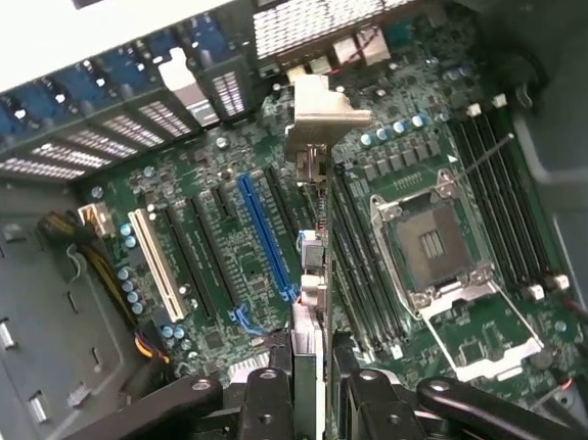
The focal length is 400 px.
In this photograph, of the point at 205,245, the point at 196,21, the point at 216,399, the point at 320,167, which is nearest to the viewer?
the point at 216,399

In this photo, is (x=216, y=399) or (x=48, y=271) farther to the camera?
(x=48, y=271)

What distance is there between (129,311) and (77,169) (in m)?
0.109

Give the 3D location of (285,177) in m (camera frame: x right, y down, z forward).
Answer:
(-0.006, -0.032, 0.302)

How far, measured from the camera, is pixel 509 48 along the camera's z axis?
284mm

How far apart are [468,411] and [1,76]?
0.615 feet

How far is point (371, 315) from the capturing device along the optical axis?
0.306 metres

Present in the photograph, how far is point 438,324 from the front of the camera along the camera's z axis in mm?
311

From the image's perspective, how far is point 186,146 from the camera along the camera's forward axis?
0.300 meters

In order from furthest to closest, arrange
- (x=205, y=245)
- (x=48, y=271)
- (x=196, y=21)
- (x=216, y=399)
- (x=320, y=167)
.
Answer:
(x=205, y=245), (x=48, y=271), (x=196, y=21), (x=320, y=167), (x=216, y=399)

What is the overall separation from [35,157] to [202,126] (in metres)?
0.111

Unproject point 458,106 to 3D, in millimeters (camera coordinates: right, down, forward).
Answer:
(123, -85, 304)

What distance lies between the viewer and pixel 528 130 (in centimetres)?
30.3

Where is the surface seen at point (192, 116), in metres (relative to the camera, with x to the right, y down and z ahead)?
(-0.065, -0.066, 0.258)

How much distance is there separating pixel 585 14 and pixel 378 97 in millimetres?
128

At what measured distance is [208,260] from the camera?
0.301 metres

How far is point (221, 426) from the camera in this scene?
0.095m

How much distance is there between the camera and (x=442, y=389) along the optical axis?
0.326 feet

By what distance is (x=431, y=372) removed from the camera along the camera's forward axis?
1.019 feet

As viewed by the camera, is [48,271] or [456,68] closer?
[48,271]

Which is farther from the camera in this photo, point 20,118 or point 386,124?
point 386,124

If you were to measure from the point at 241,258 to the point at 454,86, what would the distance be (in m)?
0.208

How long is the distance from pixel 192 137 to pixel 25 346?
0.174m
